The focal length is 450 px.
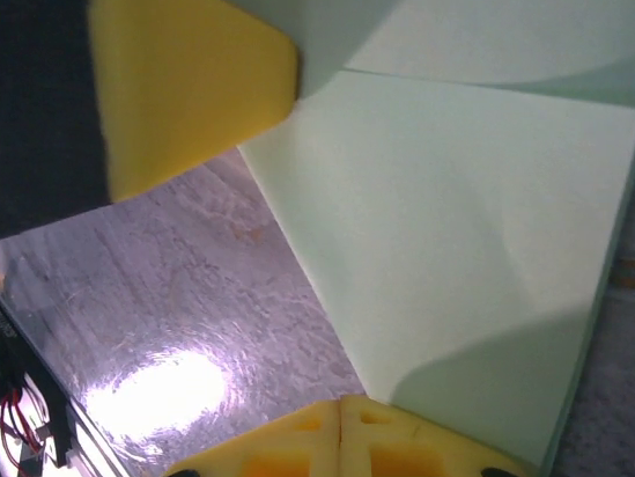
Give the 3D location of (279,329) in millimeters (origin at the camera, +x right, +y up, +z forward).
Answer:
(-10, -23, 115)

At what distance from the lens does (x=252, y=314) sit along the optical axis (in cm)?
12.1

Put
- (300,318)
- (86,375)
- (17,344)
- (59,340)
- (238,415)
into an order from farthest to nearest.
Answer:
(17,344), (59,340), (86,375), (238,415), (300,318)

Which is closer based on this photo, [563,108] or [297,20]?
[563,108]

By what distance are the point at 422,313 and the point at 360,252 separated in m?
0.02

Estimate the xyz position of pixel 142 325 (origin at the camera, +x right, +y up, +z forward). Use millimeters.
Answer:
(-67, -34, 175)

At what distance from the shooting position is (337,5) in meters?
0.08

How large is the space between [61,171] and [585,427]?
87 millimetres

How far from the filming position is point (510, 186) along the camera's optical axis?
0.07m

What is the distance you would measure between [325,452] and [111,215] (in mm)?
135

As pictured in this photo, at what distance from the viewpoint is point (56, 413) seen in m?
0.30

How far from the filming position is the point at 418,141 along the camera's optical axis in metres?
0.07

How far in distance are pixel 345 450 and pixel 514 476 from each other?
0.080 feet

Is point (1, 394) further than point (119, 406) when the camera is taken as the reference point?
Yes

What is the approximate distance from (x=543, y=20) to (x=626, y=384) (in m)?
0.05

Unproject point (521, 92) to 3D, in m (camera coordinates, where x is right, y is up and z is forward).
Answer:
(0.028, 0.020, 0.062)

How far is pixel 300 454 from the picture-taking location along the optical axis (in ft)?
0.23

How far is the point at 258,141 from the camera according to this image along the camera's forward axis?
103mm

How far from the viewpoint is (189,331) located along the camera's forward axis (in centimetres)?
14.9

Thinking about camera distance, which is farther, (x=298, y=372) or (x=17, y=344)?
(x=17, y=344)

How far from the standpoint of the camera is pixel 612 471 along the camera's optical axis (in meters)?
0.07

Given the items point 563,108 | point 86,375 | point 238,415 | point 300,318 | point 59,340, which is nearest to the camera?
point 563,108

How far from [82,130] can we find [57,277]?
0.666 feet
